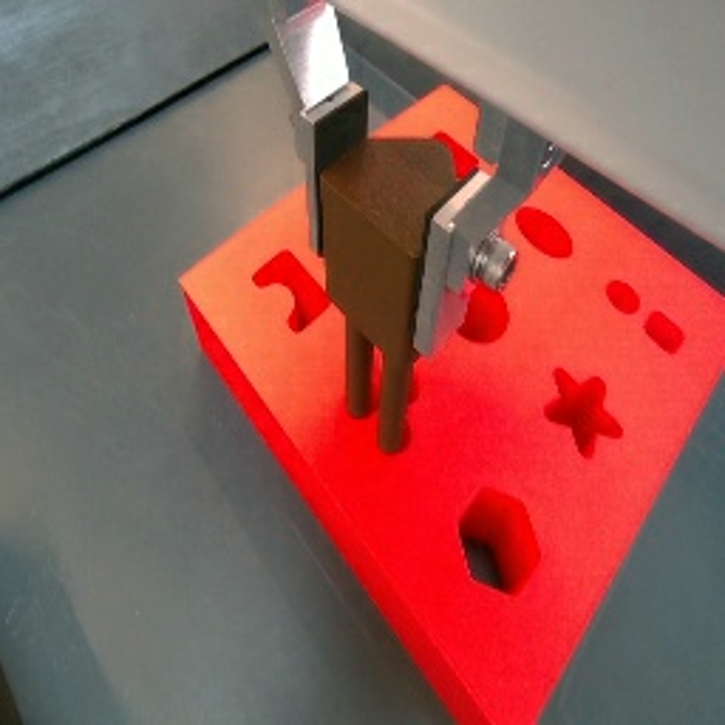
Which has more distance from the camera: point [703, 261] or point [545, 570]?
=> Comparing how far point [545, 570] and point [703, 261] are from the camera, the farther is point [703, 261].
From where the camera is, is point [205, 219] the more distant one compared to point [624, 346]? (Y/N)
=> Y
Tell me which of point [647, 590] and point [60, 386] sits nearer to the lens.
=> Comparing point [647, 590] with point [60, 386], the nearer to the camera is point [647, 590].
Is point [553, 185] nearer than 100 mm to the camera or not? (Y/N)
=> N
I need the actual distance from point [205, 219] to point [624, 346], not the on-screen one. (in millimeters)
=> The actual distance between point [205, 219] and point [624, 346] is close to 285 mm.
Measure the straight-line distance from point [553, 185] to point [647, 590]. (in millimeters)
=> The Euclidean distance from point [553, 185] to point [647, 590] measures 188 mm.
